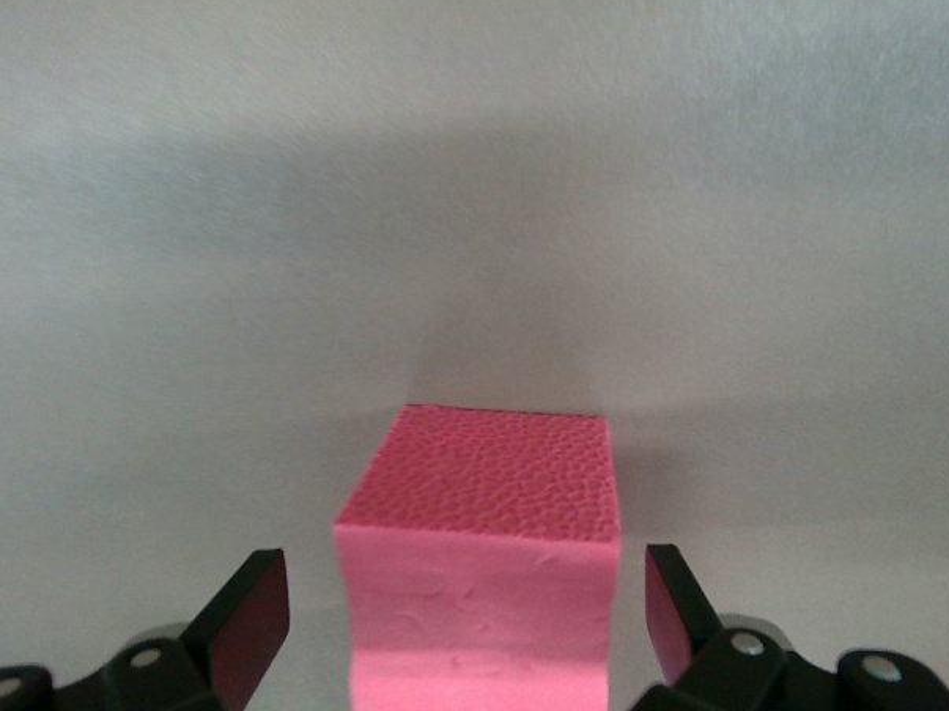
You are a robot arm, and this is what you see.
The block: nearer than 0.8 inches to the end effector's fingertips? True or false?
False.
